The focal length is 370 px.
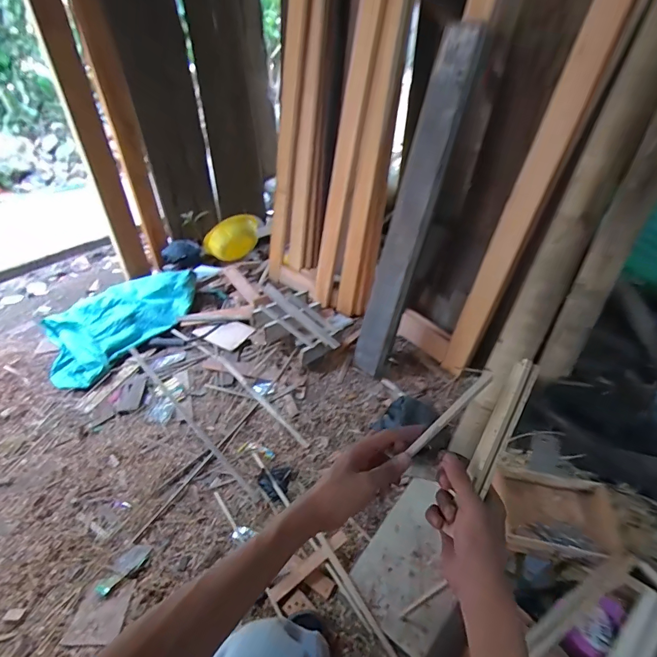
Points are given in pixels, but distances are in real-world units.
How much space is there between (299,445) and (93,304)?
974mm

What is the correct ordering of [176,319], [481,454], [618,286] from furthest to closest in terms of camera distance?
[176,319] → [618,286] → [481,454]

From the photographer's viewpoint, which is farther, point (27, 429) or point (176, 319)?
point (176, 319)

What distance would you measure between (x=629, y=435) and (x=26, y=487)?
158.2cm

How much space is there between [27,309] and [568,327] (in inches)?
77.35

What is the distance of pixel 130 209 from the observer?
1.70 m

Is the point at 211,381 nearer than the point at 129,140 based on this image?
Yes

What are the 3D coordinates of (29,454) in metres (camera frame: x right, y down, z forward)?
(-0.813, 0.344, 1.018)

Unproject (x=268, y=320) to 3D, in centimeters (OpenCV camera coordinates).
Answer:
(-22.0, -2.8, 137.3)

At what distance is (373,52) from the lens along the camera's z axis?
1.16 meters

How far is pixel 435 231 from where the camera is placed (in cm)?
134.9

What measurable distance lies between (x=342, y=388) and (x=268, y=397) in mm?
245

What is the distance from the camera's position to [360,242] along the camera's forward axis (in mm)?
1419

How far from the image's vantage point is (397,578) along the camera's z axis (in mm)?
828

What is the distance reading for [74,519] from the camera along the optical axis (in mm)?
898

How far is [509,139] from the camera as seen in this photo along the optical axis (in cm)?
115.2

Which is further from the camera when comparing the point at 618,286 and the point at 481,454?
the point at 618,286

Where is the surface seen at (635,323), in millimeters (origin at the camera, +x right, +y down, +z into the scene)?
(910, -14, 1108)

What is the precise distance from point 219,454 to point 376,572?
510mm

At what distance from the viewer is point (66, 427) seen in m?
1.10

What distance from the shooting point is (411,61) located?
139.3 cm

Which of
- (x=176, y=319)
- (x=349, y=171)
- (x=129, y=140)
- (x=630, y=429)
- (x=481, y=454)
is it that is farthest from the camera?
(x=129, y=140)

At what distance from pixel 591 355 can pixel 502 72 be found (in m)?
0.88
